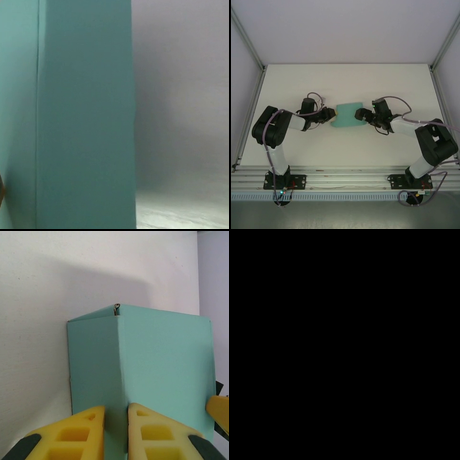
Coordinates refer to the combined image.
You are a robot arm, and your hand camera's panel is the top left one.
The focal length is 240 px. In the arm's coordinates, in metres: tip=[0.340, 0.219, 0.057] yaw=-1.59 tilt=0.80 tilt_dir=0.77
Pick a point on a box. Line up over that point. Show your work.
Box: at (64, 117)
Going straight down, the gripper lands at: (125, 183)
Error right in the picture ≈ -0.007 m
Error up in the picture ≈ 0.026 m
Picture right, in the arm's axes = (cos(yaw), sin(yaw)) = (cos(-1.59), sin(-1.59)) = (-0.019, -1.000)
Picture up, in the arm's axes = (-sin(yaw), cos(yaw)) = (1.000, -0.019)
Move = error right · picture right + error up · picture up = -0.007 · (-0.019, -1.000) + 0.026 · (1.000, -0.019) = (0.026, 0.007) m
New position = tip + move = (0.340, 0.219) + (0.026, 0.007) = (0.366, 0.226) m
Length of the move = √(0.026² + 0.007²) = 0.027 m
Lined up already (within 0.02 m)? 0.027 ≥ 0.02, so no
